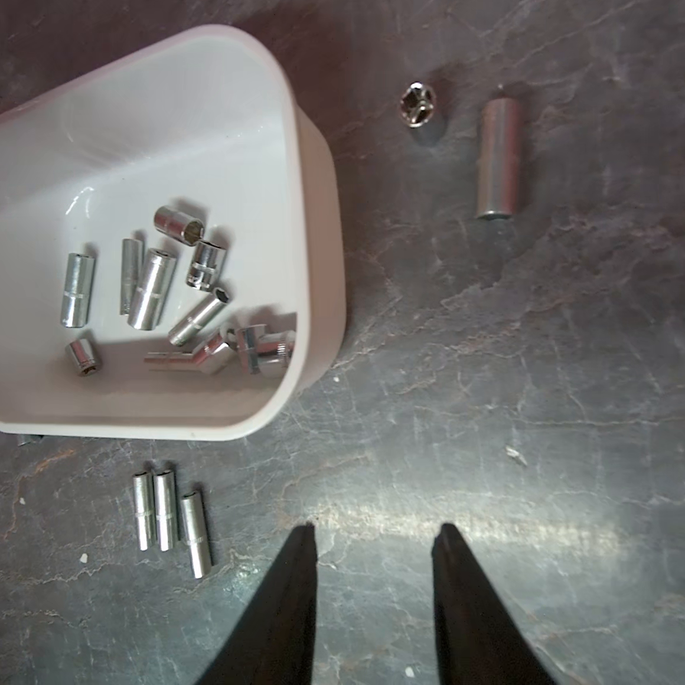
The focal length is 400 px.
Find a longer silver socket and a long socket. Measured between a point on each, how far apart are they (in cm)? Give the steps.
Longer silver socket: at (149, 297), depth ≈ 26.4 cm
Long socket: at (165, 479), depth ≈ 26.4 cm
Gap in the image plane ≈ 11.3 cm
Depth gap = 26.4 − 26.4 = 0.0 cm
Total distance = √(gap in the image plane² + depth gap²) = √(11.3² + 0.0²) = 11.3 cm
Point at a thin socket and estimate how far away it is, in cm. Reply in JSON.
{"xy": [499, 157], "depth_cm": 17.2}
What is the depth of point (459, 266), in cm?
19.7
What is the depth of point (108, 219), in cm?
28.6
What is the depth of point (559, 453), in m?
0.184
